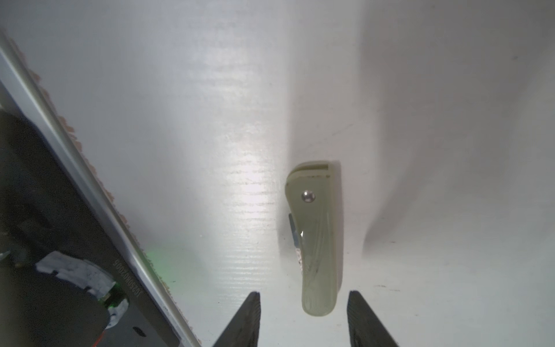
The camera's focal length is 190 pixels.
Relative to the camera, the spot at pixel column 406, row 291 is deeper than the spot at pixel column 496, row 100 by 56 millimetres.
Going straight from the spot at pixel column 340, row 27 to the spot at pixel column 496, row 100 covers 62 millimetres.
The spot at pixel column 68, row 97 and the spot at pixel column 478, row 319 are 261 millimetres apart.
